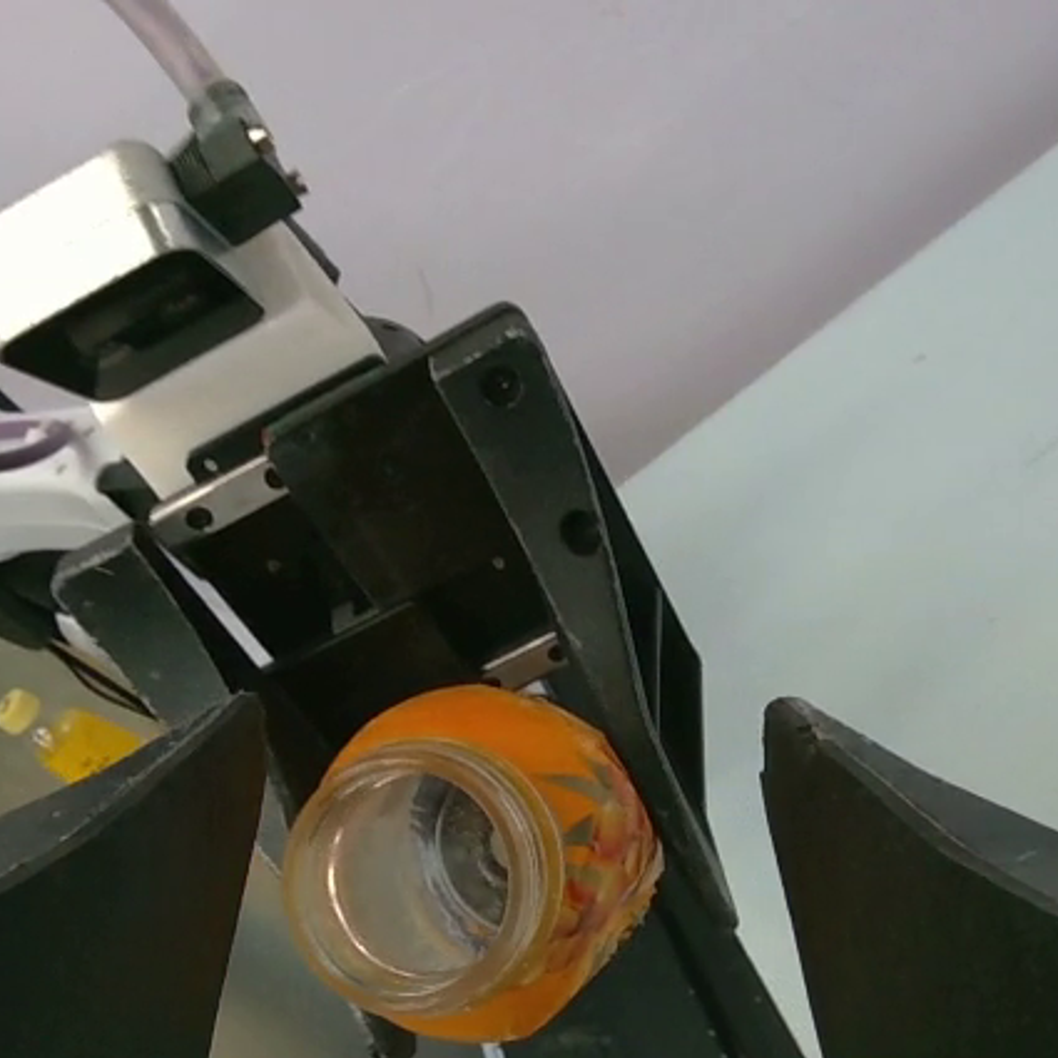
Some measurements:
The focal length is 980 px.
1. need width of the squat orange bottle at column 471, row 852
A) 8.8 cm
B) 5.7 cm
B) 5.7 cm
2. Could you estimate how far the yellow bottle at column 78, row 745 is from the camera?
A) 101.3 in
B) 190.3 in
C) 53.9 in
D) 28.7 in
D) 28.7 in
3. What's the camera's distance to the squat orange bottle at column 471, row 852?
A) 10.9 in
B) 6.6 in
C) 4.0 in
B) 6.6 in
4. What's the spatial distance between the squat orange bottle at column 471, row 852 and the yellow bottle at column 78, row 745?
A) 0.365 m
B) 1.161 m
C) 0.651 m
C) 0.651 m
